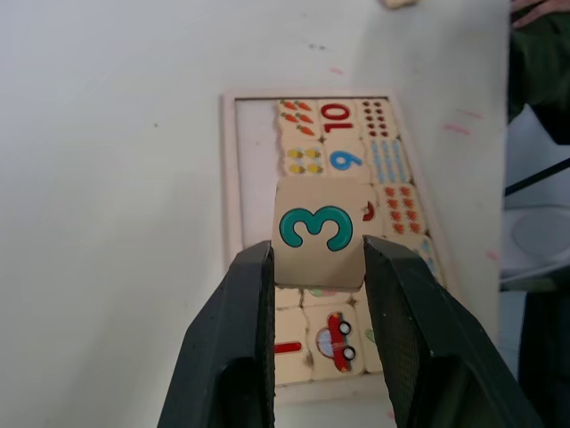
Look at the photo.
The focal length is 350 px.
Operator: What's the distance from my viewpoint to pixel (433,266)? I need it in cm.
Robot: approximately 20.3 cm
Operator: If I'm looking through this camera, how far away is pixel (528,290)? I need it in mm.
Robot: approximately 373 mm
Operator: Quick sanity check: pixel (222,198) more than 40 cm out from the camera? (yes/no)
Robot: no
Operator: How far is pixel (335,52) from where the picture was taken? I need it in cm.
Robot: approximately 28.1 cm
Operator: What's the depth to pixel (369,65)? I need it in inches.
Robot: approximately 11.0 in
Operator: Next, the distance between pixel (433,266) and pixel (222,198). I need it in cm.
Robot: approximately 13.1 cm
